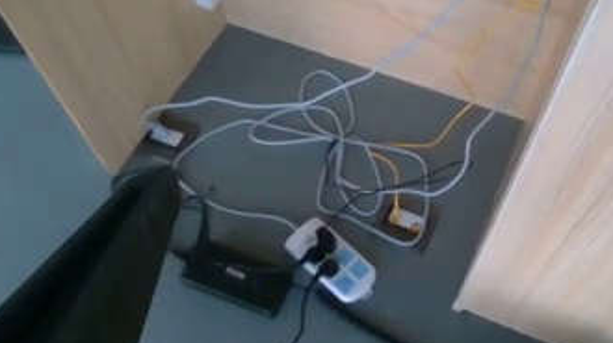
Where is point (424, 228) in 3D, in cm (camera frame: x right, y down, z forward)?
(22.4, 10.6, 112.8)

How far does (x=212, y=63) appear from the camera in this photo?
1.34 m

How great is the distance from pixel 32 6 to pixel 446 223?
0.75 metres

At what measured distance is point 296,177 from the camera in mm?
1197

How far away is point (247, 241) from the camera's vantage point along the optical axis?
1.14 meters

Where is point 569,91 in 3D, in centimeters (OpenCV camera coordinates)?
(23.5, -7.2, 53.2)

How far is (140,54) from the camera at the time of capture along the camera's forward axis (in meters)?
1.17

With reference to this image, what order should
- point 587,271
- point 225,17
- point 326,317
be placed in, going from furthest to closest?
point 225,17
point 326,317
point 587,271

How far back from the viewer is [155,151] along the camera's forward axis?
49.06 inches

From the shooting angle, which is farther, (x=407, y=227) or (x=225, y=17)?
(x=225, y=17)

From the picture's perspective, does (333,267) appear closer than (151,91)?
Yes

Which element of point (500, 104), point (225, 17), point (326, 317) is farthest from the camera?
point (225, 17)

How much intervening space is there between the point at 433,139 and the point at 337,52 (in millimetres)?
280

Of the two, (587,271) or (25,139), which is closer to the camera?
(587,271)

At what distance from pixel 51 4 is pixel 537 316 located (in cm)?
86.1

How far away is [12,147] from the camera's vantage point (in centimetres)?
125.9

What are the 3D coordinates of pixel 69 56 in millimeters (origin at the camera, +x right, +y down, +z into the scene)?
(-362, -178, 1027)

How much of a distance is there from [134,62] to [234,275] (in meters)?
0.43

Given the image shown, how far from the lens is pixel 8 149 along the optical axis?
4.123ft

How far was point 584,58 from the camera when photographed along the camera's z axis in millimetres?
495

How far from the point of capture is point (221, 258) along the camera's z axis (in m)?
1.10

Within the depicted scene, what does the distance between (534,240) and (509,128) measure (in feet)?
1.72

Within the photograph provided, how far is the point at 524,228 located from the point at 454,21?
19.83 inches
